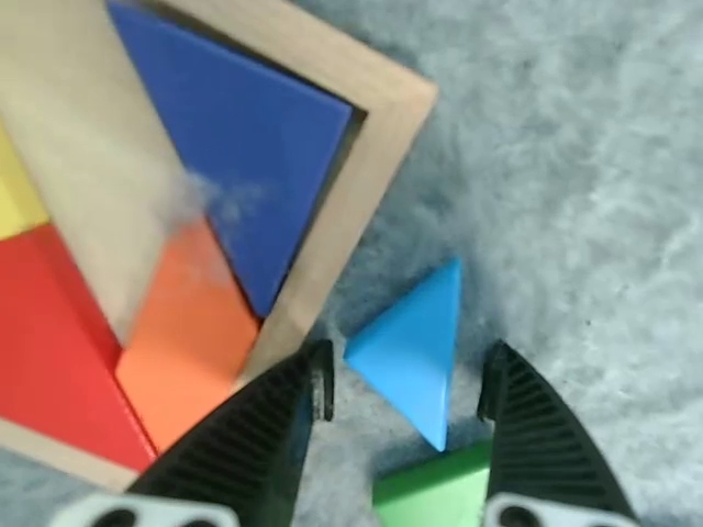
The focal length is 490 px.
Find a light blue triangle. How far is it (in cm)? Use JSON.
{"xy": [401, 351], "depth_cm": 11.0}
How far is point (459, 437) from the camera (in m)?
0.13
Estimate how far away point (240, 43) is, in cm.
9.1
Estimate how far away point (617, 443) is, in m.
0.13
